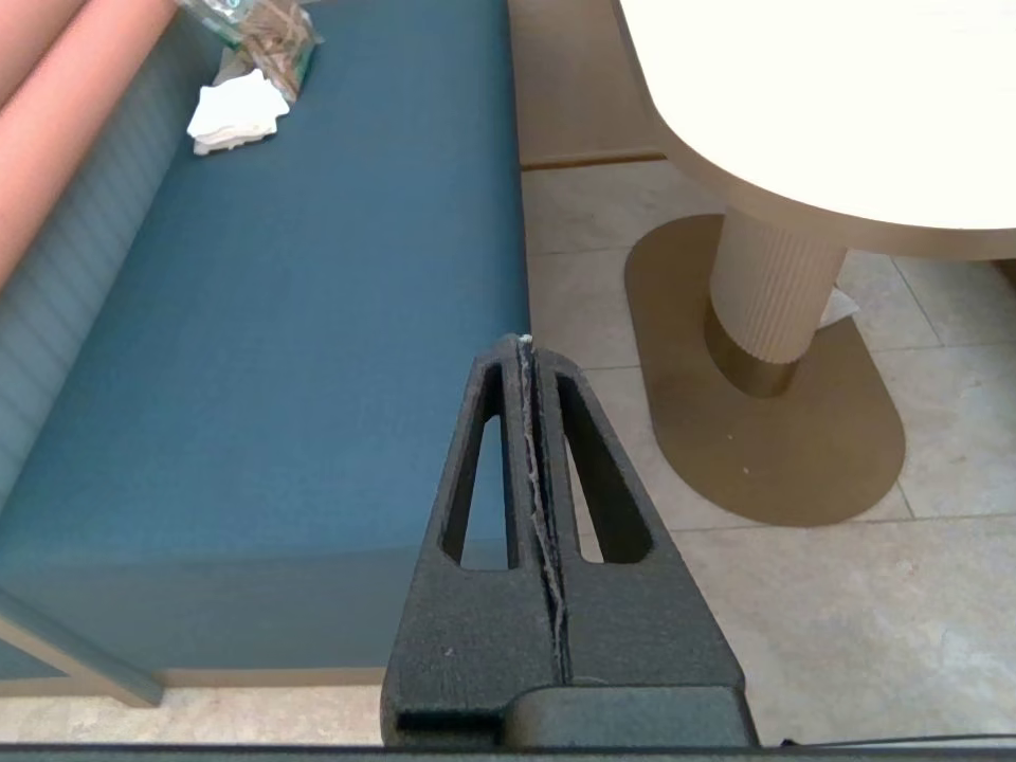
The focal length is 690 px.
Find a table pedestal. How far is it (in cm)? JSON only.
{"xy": [778, 427], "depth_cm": 113.4}
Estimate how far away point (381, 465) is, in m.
0.639
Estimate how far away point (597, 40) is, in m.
1.446
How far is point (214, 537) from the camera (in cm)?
61.6
